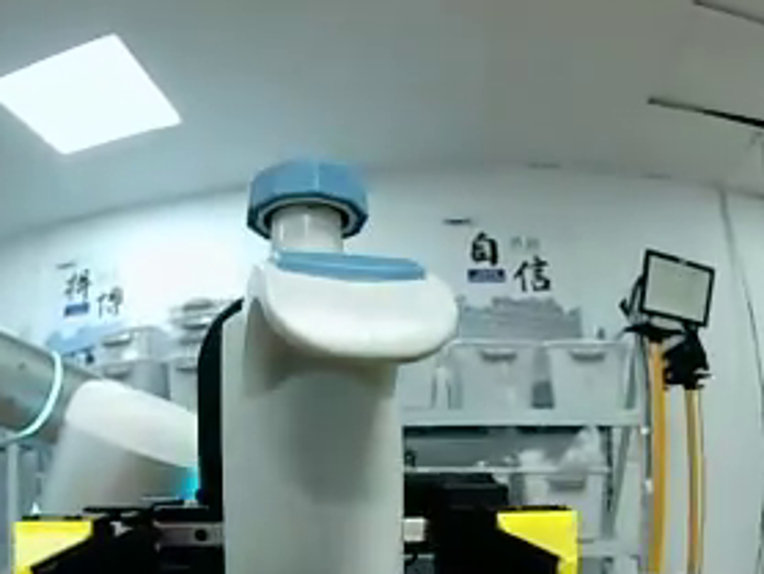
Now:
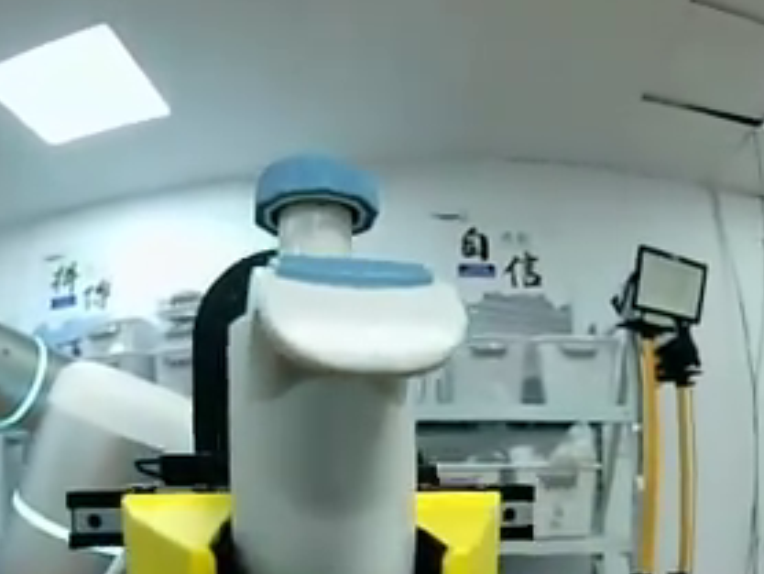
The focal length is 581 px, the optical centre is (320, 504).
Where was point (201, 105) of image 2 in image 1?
[211, 113]
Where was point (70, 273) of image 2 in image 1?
[82, 280]
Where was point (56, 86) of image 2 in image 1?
[64, 94]
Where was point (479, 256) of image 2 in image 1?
[489, 261]
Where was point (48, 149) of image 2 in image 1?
[59, 159]
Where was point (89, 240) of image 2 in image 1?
[100, 248]
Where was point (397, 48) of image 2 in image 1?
[403, 55]
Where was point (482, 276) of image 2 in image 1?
[492, 280]
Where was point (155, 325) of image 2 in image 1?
[167, 332]
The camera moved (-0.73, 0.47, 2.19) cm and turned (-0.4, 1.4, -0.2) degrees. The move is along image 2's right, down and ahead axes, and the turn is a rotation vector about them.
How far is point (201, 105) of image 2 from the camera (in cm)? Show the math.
In image 1: (211, 113)
Lens distortion: too large to triangulate
Estimated depth ≈ 189.4 cm
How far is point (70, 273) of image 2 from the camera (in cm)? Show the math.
In image 1: (82, 280)
Lens distortion: too large to triangulate
Estimated depth ≈ 260.9 cm
